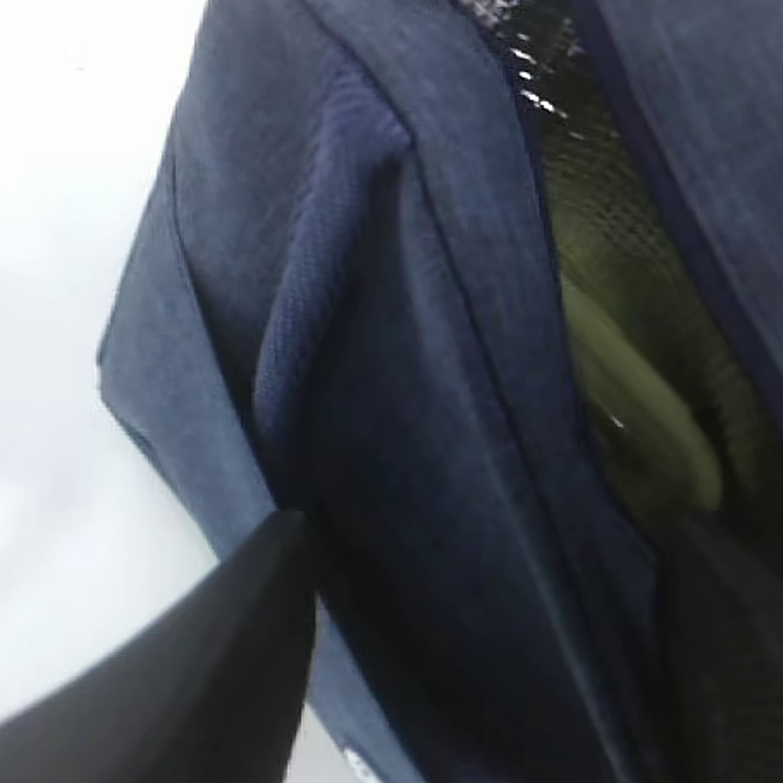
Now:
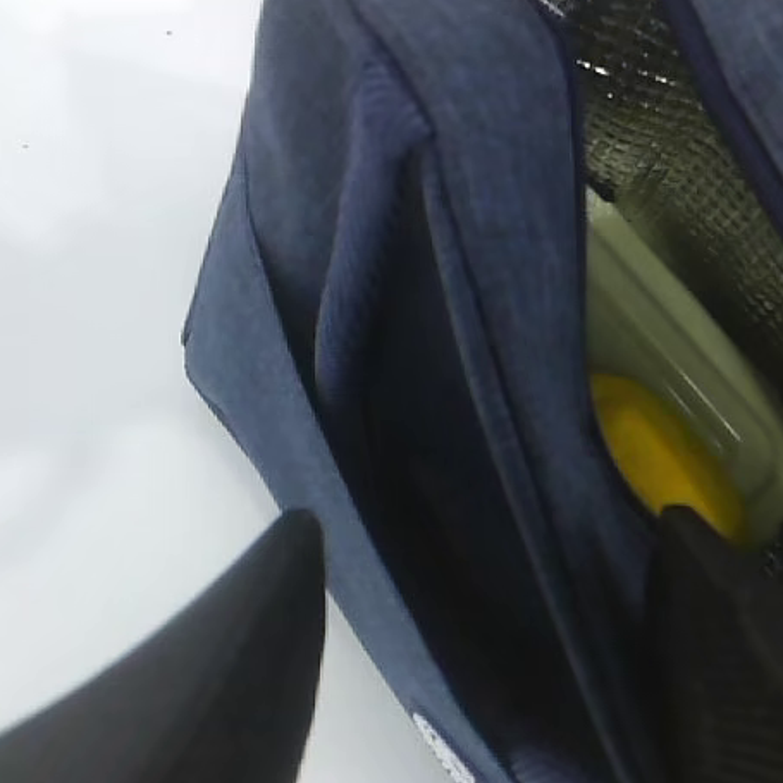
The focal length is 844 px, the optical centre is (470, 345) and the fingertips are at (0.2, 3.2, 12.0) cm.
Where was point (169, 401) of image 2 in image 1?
[87, 434]
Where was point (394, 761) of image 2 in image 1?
out of view
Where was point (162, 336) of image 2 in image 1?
[77, 368]
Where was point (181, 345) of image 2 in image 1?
[95, 366]
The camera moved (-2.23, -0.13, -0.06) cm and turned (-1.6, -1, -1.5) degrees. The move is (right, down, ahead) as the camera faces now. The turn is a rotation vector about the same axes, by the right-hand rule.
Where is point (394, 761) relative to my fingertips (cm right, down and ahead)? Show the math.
Match in image 1: out of view, so can't triangulate
Estimated depth ≈ 21.3 cm
Right of the camera = (x - centre x) · depth / focal length = (394 - 470) · 21.3 / 844 = -1.9 cm
Down from the camera = (y - centre y) · depth / focal length = (761 - 345) · 21.3 / 844 = 10.5 cm
Offset = (right, down, depth) - fingertips = (-1.9, 10.5, 21.3) - (0.2, 3.2, 12.0) = (-2.1, 7.3, 9.3) cm
Would the fingertips close on that exact spot? no
